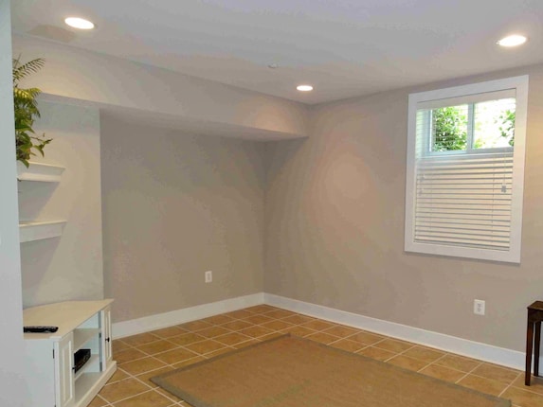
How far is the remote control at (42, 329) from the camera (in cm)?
250.8
